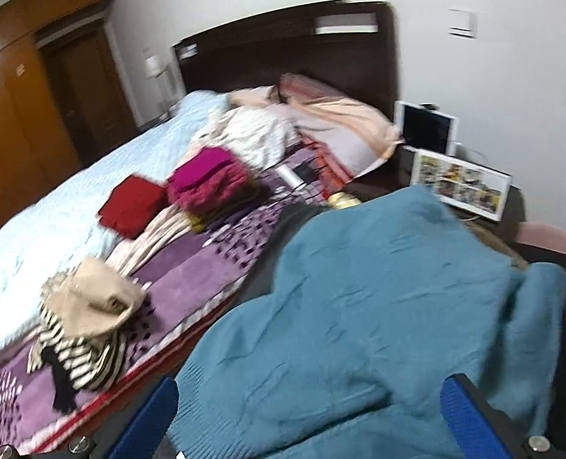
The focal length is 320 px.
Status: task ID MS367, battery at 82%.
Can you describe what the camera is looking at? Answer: This is a bedroom with a bed that has clothes and folded fabrics scattered across it. A large blue knitted cloth fills the foreground, and a collage of pictures in a white frame stands near the head of the bed. There are wooden doors or panels at the far left.
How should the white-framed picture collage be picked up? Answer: Gently, by the edges of its frame.
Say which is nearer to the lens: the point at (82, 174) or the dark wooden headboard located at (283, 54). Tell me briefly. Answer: the dark wooden headboard located at (283, 54)
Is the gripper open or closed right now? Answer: The gripper is open, with its two fingers well apart.
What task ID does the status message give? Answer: The task ID is MS367.
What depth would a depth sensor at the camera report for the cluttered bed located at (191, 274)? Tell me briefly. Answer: Around 35.5 inches.
